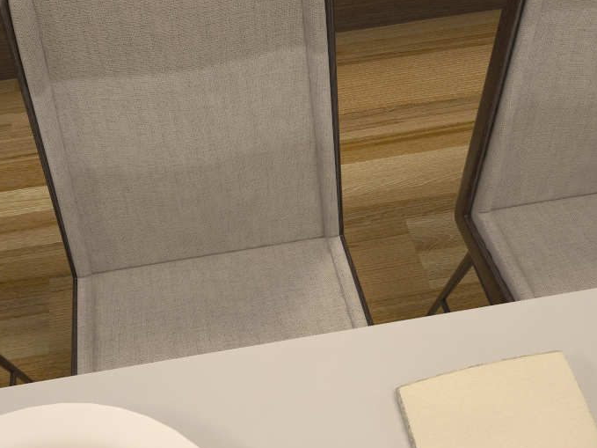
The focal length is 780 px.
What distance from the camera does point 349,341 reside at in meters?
0.69

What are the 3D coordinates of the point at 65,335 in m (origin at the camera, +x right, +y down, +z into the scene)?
(-0.48, 0.23, 1.58)

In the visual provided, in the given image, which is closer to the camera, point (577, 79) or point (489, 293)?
point (577, 79)

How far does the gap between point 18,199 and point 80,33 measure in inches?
42.3

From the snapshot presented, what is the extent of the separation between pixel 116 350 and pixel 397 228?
2.89ft

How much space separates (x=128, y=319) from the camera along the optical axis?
41.8 inches

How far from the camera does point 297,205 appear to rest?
110cm

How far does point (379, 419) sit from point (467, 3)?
1.84 meters

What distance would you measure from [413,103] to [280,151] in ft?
3.51

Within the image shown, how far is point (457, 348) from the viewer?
68 centimetres

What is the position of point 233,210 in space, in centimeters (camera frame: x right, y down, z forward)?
(-9, -2, 107)

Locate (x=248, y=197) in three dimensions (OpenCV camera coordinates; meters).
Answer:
(-0.07, -0.04, 1.06)

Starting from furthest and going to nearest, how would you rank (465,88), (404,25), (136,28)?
(404,25), (465,88), (136,28)

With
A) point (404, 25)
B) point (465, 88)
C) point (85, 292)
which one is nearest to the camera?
point (85, 292)

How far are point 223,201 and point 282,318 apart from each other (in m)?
0.18

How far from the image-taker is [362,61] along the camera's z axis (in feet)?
7.03

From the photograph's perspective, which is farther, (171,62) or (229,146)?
(229,146)

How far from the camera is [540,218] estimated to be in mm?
1173

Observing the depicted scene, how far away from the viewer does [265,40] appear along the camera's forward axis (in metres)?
0.91

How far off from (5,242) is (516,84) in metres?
1.22

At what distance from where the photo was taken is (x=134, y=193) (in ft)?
3.35

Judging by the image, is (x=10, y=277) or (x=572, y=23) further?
(x=10, y=277)

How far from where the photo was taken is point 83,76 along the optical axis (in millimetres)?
891
